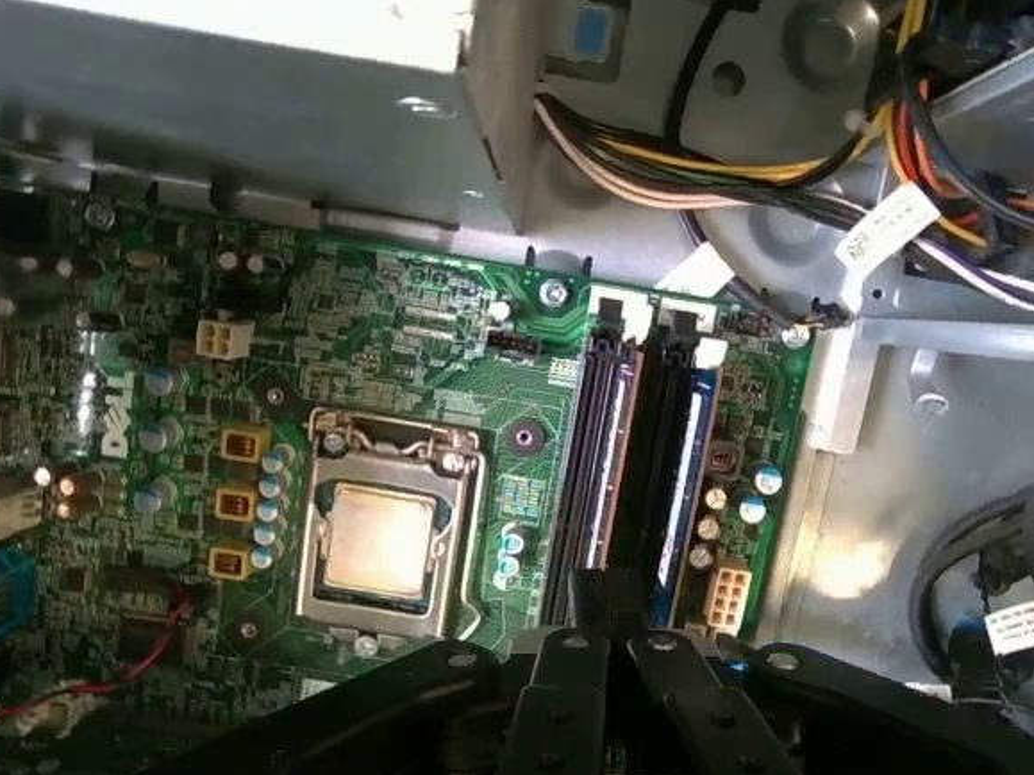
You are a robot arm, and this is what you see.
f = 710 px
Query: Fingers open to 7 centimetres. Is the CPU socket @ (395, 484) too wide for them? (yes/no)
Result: no
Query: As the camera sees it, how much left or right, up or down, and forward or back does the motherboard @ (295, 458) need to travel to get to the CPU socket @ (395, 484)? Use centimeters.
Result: 3.1 centimetres to the right, 0.8 centimetres down, 0.2 centimetres back
